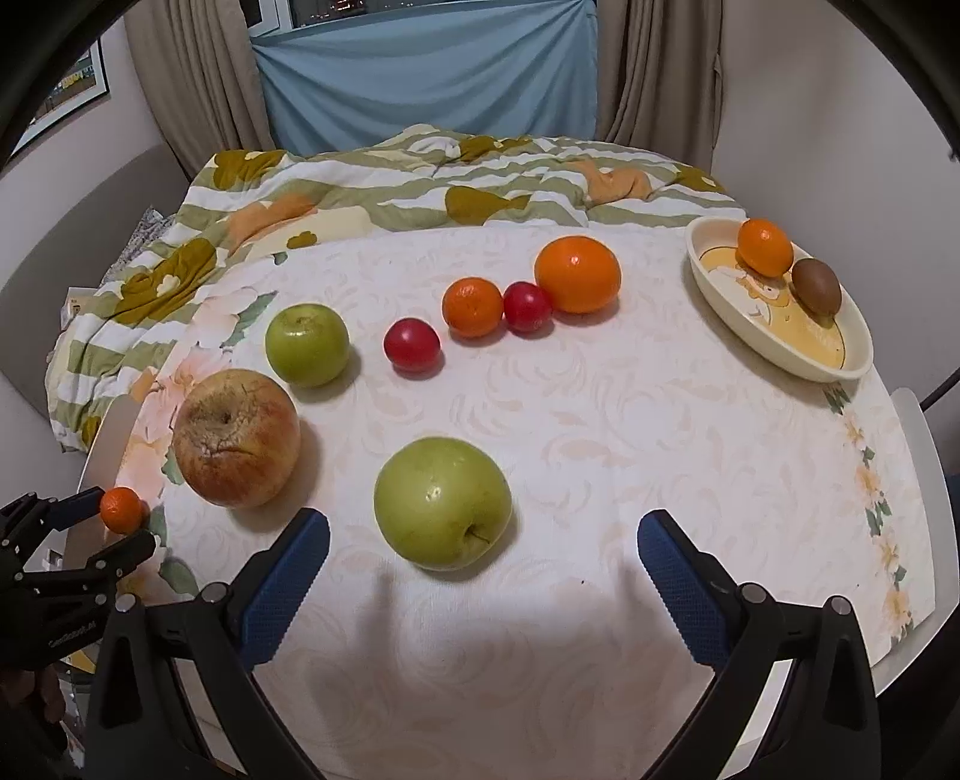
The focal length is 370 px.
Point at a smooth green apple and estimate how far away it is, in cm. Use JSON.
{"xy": [443, 501], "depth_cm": 12.7}
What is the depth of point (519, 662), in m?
0.129
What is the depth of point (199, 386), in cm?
14.9
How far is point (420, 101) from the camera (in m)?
1.044
